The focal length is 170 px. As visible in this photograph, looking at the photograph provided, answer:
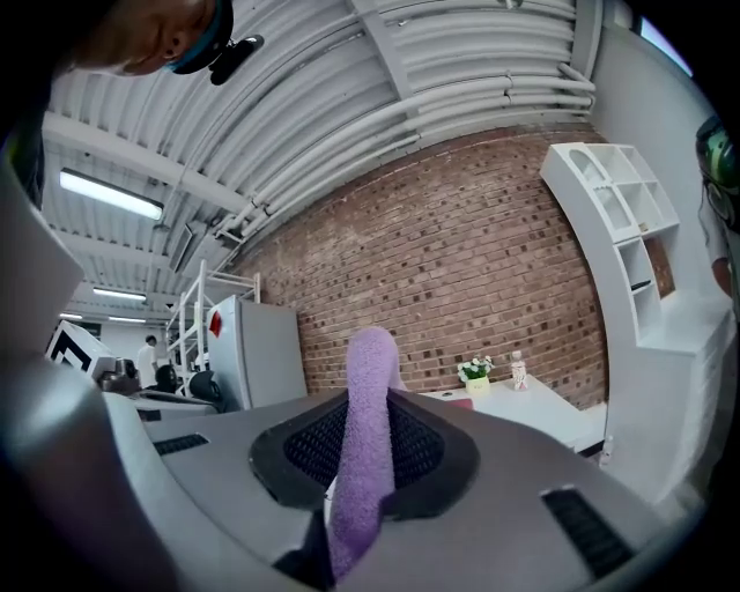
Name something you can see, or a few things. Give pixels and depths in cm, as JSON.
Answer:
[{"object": "cloth", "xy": [364, 429], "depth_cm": 8.5}]

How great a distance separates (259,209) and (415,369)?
1987 millimetres

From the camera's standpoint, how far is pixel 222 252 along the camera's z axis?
6.068 ft

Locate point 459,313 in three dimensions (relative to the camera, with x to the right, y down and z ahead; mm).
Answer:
(525, 71, 965)

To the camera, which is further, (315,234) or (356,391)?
(315,234)

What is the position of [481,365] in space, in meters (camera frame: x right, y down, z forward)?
(0.553, 0.320, 0.759)

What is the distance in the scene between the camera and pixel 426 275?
3.512ft

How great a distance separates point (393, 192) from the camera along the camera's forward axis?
4.028ft

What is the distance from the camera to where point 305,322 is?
141.7 cm

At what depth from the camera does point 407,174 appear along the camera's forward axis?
120.1cm

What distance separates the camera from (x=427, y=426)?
0.208 feet

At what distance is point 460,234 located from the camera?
100.5 centimetres

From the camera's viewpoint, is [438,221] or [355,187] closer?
[438,221]

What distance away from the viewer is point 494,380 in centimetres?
83.5

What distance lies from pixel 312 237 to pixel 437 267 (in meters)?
1.115

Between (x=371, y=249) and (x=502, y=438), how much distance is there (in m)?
1.276

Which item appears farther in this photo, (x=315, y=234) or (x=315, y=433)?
(x=315, y=234)

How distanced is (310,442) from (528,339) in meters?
1.186
